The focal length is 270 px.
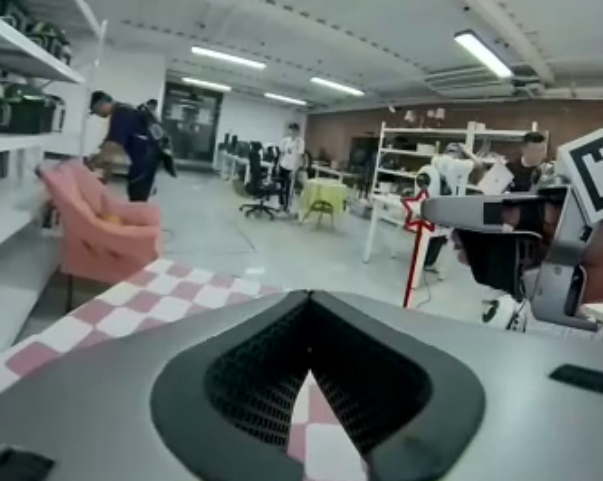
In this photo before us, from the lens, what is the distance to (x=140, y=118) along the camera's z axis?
6.949 ft

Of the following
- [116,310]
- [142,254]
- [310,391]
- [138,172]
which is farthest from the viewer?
[138,172]

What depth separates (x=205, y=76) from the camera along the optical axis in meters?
4.37

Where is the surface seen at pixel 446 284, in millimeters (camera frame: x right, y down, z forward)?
(1503, 526, 2780)

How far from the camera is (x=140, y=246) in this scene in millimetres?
1408

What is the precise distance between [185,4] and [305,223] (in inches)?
143.98

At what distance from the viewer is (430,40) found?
270.9cm

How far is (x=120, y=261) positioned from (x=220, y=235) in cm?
185.0

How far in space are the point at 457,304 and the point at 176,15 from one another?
505.7cm

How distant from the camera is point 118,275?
1.44 metres

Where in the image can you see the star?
[413, 217]

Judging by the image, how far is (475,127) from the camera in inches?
135.48

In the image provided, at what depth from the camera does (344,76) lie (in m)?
4.37

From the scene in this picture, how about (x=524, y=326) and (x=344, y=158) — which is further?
(x=344, y=158)

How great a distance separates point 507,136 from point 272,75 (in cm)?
414.1

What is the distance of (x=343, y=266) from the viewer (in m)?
3.02

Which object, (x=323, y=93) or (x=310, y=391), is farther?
(x=323, y=93)

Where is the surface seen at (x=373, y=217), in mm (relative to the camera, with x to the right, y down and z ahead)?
(804, -232, 3014)
